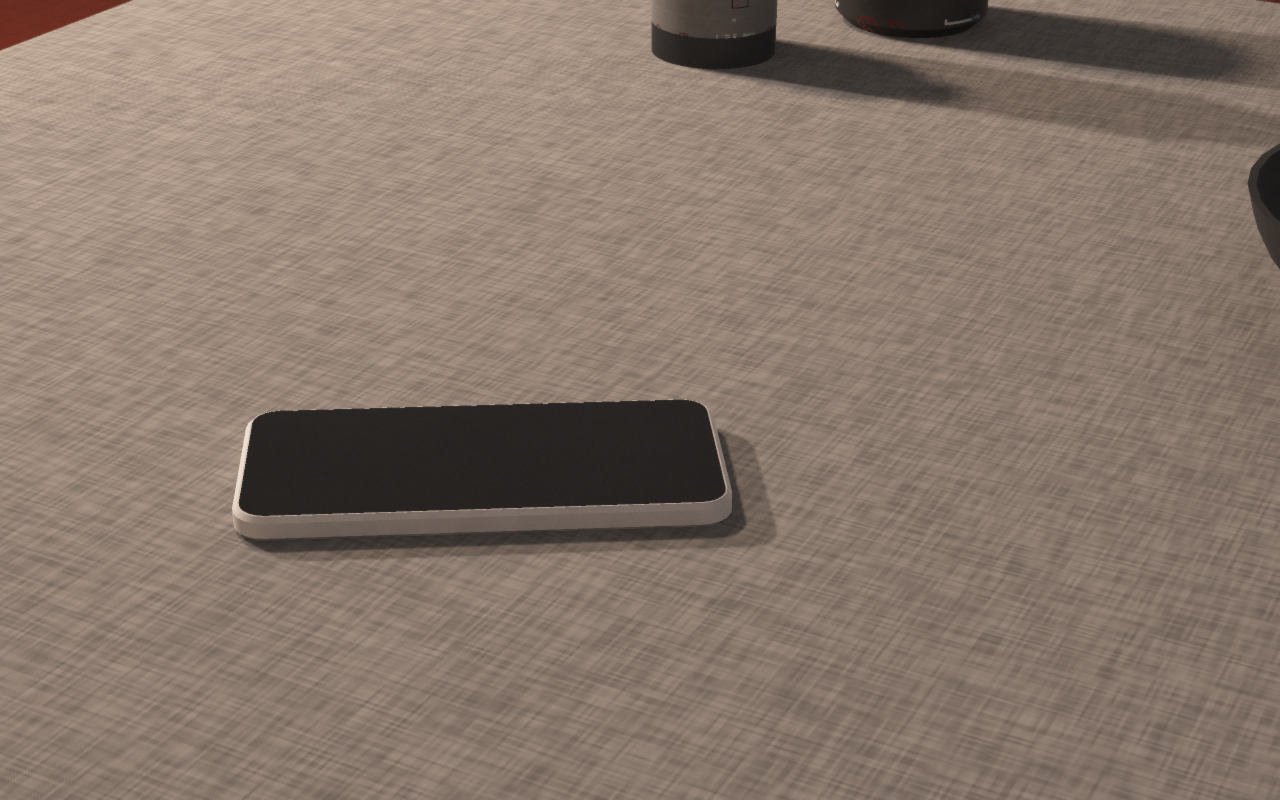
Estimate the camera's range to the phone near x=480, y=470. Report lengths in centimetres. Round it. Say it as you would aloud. sixty-six centimetres
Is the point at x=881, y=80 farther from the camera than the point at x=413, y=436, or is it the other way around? the point at x=881, y=80
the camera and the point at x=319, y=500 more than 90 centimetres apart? no
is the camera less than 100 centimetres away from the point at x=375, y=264 yes
